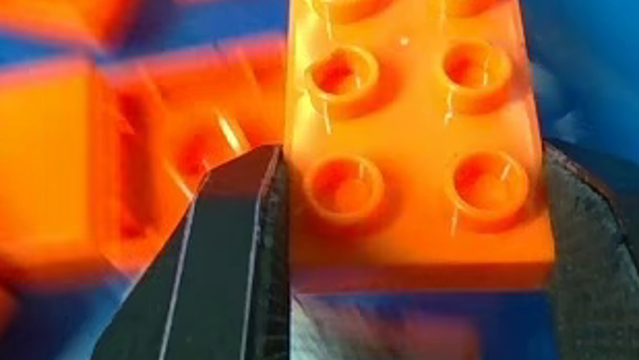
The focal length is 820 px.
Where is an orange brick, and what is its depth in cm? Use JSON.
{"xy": [410, 116], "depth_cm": 9.8}
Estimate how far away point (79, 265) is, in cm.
12.0
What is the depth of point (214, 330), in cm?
6.5
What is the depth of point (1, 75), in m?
0.153
